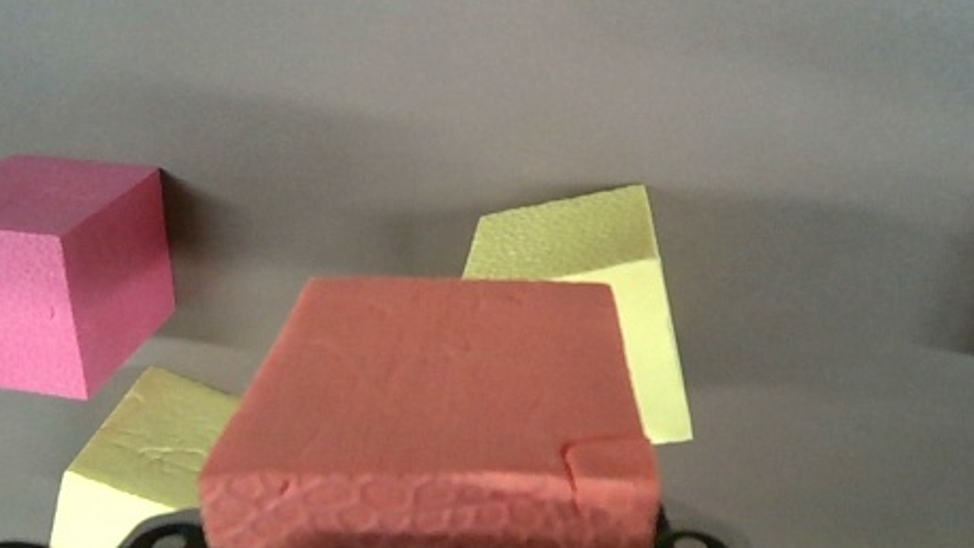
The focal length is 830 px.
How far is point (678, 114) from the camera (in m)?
0.276
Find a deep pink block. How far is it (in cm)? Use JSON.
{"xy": [35, 261], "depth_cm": 25.2}
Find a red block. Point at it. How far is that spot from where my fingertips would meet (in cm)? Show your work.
Where the fingertips would meet: pixel (451, 496), depth ~ 16.4 cm
Red block: pixel (427, 482), depth ~ 10.4 cm
Ahead = object depth - fingertip depth = 10.4 - 16.4 = -6.0 cm
Right of the fingertips ~ 0.1 cm
Down from the fingertips ~ -2.4 cm
Distance = sqrt(ahead**2 + right**2 + down**2) = sqrt((-6.0)**2 + 0.1**2 + (-2.4)**2) = 6.5 cm
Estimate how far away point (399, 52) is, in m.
0.278
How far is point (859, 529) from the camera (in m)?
0.331
